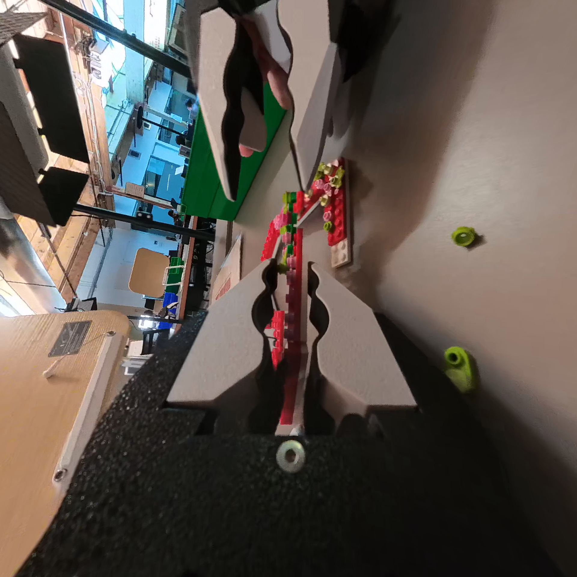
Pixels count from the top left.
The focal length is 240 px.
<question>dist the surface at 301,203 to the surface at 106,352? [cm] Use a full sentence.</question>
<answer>Going straight from the surface at 301,203 to the surface at 106,352 covers 37.5 centimetres.</answer>
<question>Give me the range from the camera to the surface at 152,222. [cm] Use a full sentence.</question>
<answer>Looking through the camera, the surface at 152,222 is about 63.7 centimetres away.</answer>
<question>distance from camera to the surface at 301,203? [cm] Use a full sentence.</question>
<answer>Relative to the camera, the surface at 301,203 sits at a depth of 19.8 centimetres.</answer>
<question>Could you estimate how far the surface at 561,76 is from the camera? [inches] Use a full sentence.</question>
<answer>The surface at 561,76 has a depth from the camera of 3.1 inches.</answer>
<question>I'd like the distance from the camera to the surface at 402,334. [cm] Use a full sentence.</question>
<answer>The distance from the camera to the surface at 402,334 is 8.5 centimetres.</answer>
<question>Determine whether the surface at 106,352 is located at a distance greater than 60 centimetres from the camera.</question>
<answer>No</answer>
